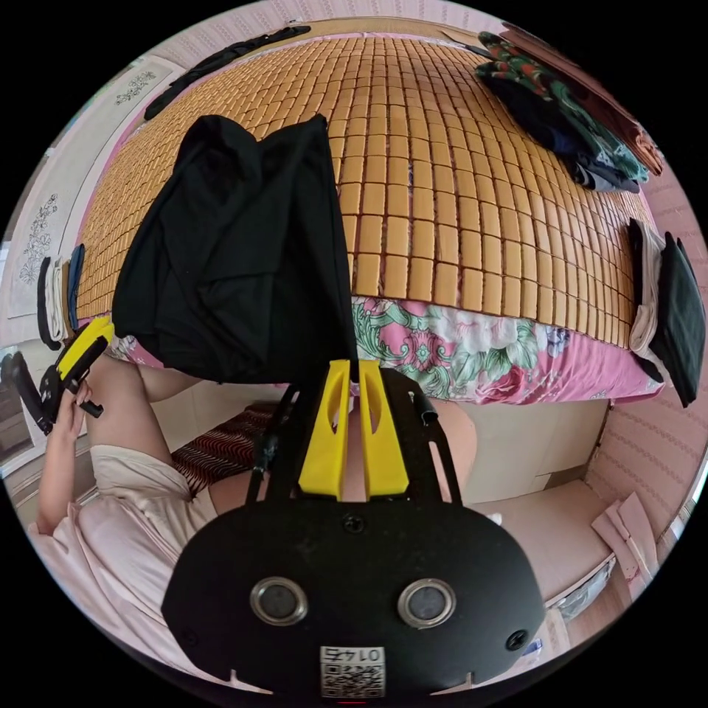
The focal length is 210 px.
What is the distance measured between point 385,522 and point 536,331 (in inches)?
10.09

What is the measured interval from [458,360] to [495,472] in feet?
3.34

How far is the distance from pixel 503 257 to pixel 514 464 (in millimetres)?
1088

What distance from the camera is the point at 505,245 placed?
169 millimetres

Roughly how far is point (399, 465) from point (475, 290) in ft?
0.63

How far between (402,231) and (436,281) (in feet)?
0.20

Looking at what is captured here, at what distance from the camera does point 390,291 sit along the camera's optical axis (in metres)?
0.19

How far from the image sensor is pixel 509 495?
2.677 ft

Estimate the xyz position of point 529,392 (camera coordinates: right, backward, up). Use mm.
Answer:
(223, -209, -40)

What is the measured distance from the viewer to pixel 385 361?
0.21 meters

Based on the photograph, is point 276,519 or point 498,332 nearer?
point 276,519

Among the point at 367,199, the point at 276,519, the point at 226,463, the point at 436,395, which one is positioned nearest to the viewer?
the point at 276,519

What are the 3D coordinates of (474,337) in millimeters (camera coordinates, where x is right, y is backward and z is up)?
(125, -195, 26)

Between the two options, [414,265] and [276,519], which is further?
[414,265]

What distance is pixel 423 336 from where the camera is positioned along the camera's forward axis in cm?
20.1

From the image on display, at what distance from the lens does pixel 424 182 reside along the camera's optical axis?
0.549ft

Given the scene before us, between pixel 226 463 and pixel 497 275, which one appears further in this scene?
pixel 226 463

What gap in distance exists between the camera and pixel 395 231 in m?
0.18

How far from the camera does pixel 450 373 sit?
0.21 meters

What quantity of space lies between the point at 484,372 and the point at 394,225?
181 mm

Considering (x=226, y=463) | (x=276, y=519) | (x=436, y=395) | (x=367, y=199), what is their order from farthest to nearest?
(x=226, y=463), (x=436, y=395), (x=367, y=199), (x=276, y=519)

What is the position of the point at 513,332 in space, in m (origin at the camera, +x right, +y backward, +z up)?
(0.174, -0.187, 0.033)

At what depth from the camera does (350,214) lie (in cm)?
18.1
